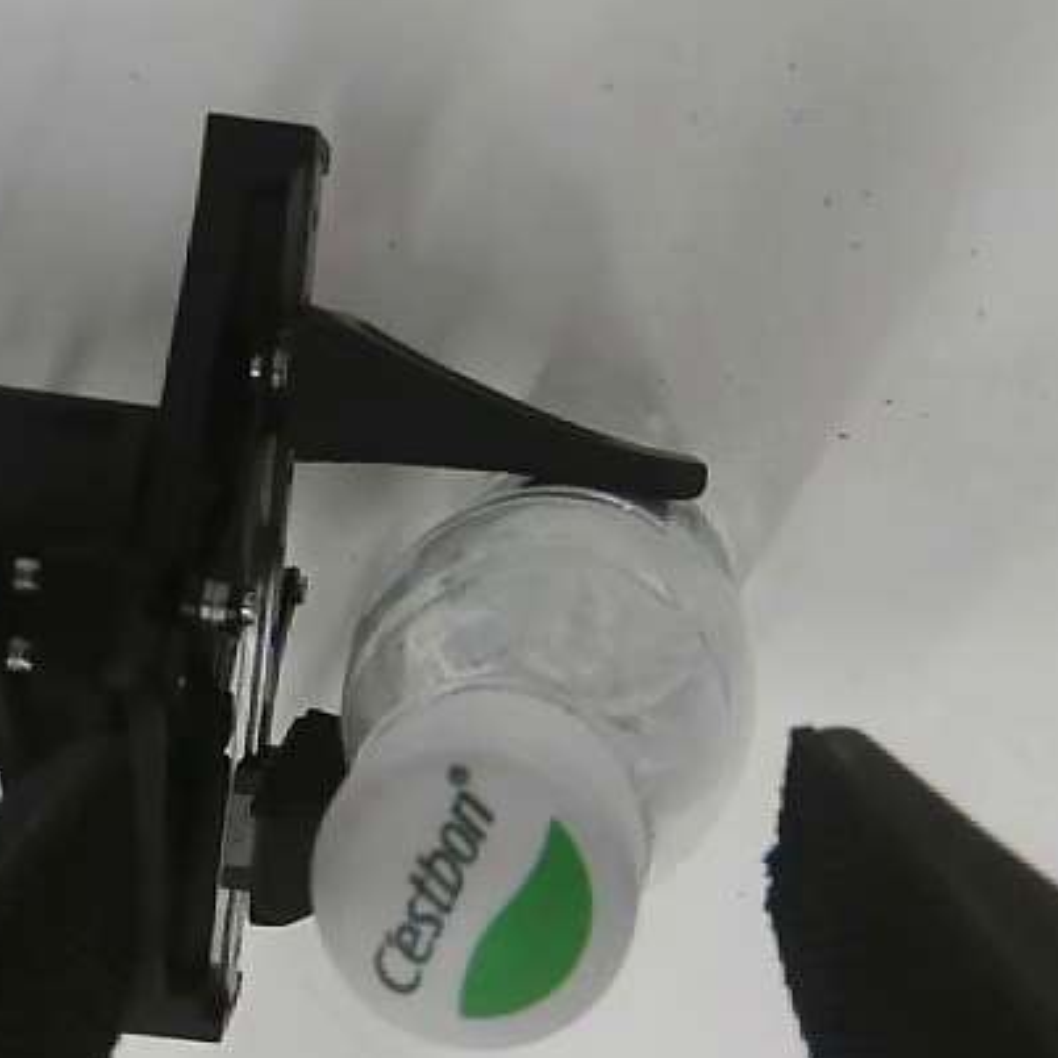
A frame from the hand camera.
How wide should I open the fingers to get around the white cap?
approx. 30 millimeters

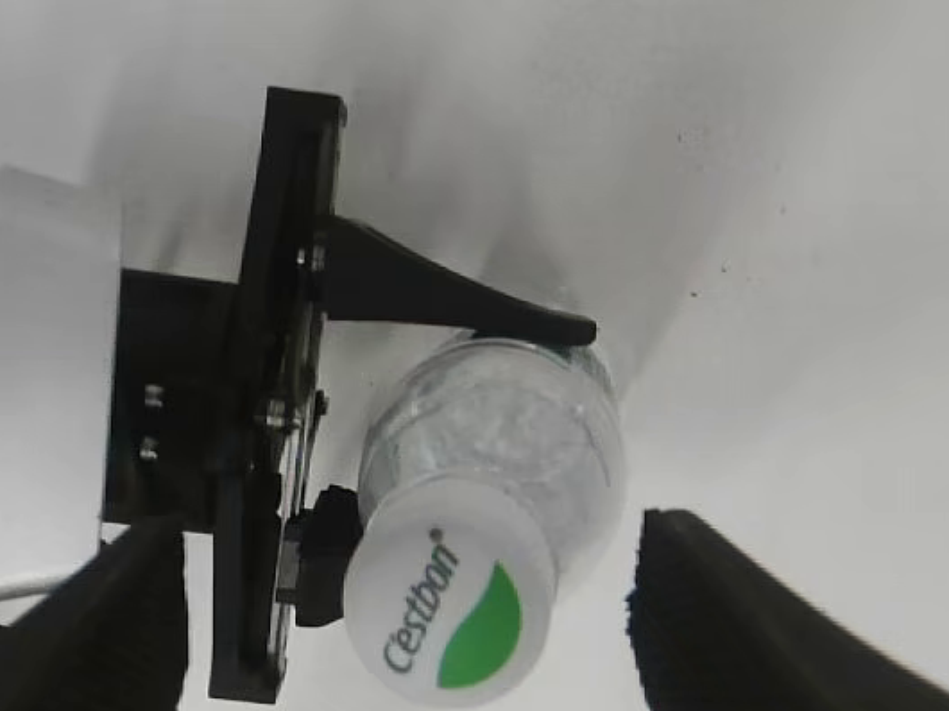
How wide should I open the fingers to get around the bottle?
approx. 51 millimeters

